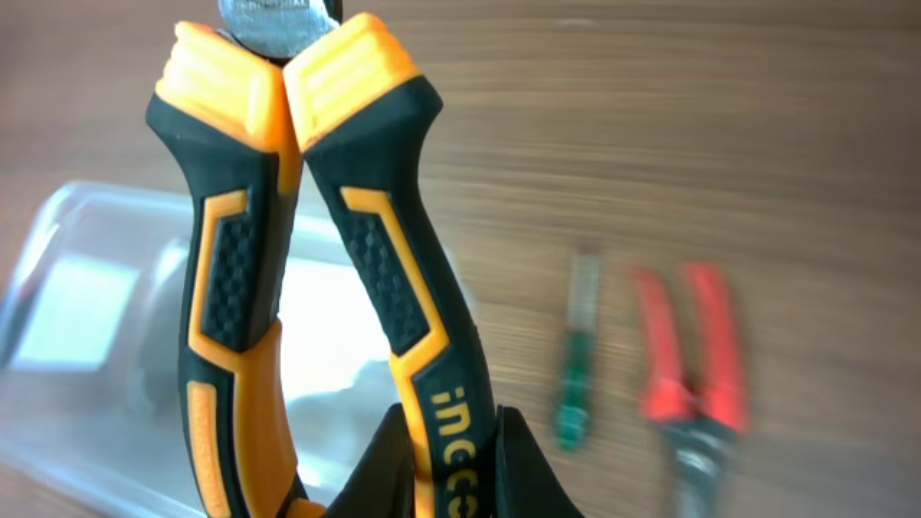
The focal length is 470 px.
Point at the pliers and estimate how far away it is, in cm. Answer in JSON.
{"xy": [698, 419], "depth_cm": 28.1}
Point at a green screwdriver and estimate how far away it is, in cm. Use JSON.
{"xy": [586, 264], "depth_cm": 32.1}
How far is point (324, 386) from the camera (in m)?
0.351
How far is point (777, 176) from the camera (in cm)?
30.1
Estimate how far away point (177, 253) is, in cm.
41.7
